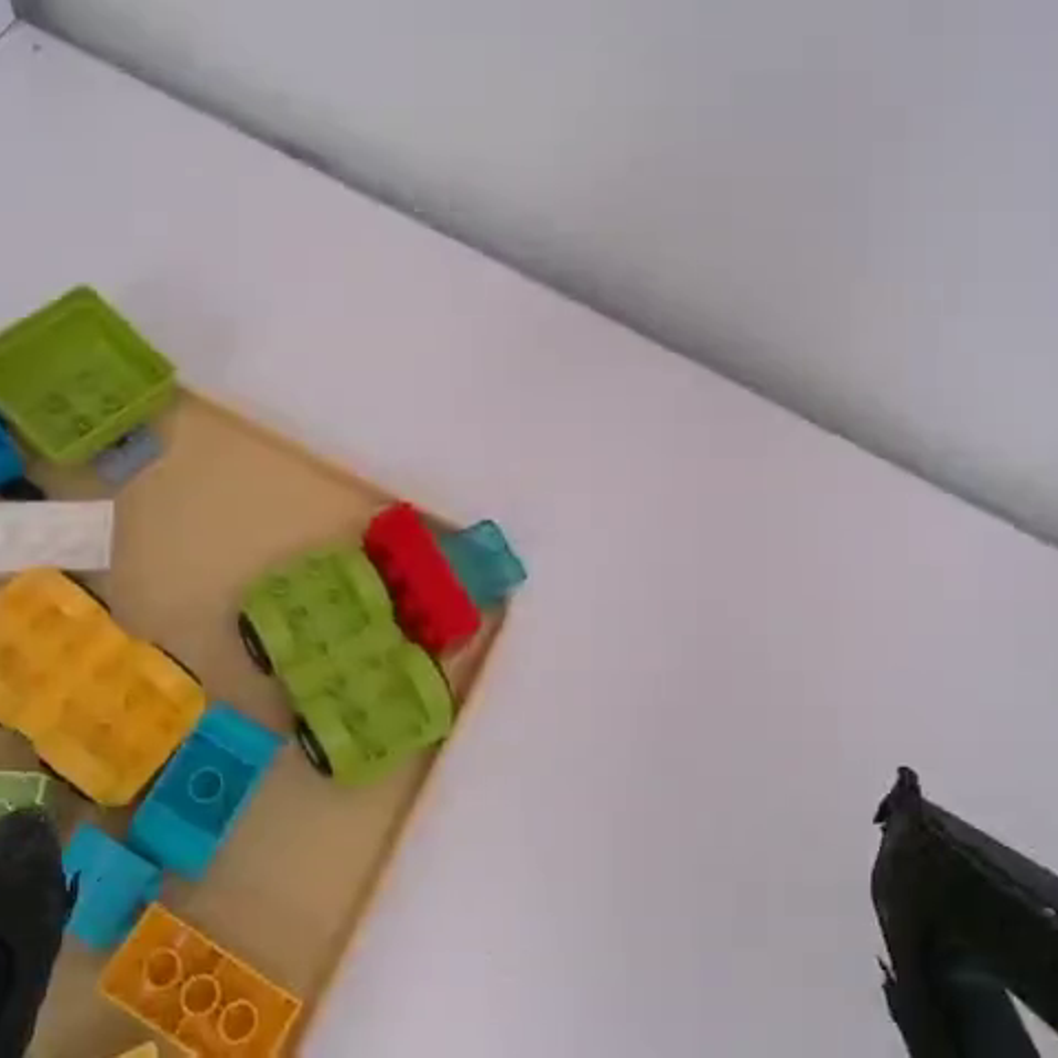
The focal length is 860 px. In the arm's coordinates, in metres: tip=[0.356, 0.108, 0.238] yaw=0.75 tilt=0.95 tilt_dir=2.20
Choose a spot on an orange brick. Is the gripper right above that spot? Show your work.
Orange brick: at (201, 984)
Going straight down, the gripper lands at: (349, 948)
Error right in the picture ≈ -0.052 m
Error up in the picture ≈ -0.013 m
Picture right, in the arm's axes = (cos(yaw), sin(yaw)) = (cos(0.75), sin(0.75)) = (0.732, 0.682)
Picture up, in the arm's axes = (-sin(yaw), cos(yaw)) = (-0.682, 0.732)
Move = error right × picture right + error up × picture up = -0.052 × (0.732, 0.682) + (-0.013) × (-0.682, 0.732) = (-0.029, -0.045) m
Goal = tip + move = (0.356, 0.108) + (-0.029, -0.045) = (0.327, 0.063) m
Length of the move = √((-0.029)² + (-0.045)²) = 0.054 m
Lined up (within 0.02 m)? 0.054 ≥ 0.02, so no
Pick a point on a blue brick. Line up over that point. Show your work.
Blue brick: at (201, 792)
Going straight down, the gripper lands at: (349, 948)
Error right in the picture ≈ -0.060 m
Error up in the picture ≈ 0.053 m
Picture right, in the arm's axes = (cos(yaw), sin(yaw)) = (cos(0.75), sin(0.75)) = (0.732, 0.682)
Picture up, in the arm's axes = (-sin(yaw), cos(yaw)) = (-0.682, 0.732)
Move = error right × picture right + error up × picture up = -0.060 × (0.732, 0.682) + 0.053 × (-0.682, 0.732) = (-0.080, -0.002) m
Goal = tip + move = (0.356, 0.108) + (-0.080, -0.002) = (0.276, 0.106) m
Length of the move = √((-0.080)² + (-0.002)²) = 0.080 m
Already lined up (within 0.02 m)? 0.080 ≥ 0.02, so no
